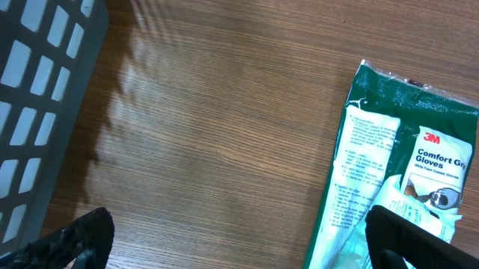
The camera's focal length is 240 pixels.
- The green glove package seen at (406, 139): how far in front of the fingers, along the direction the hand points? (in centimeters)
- Around 13.6 cm
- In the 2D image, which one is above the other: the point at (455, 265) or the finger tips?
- The finger tips
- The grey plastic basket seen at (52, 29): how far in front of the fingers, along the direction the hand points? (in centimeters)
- Around 10.9 cm
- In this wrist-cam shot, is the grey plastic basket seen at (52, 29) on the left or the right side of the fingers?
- Left
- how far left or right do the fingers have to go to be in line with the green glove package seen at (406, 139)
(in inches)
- 6.3 in to the right
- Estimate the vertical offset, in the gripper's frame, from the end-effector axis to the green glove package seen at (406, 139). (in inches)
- 1.3 in down
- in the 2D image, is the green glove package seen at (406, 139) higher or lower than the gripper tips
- Higher
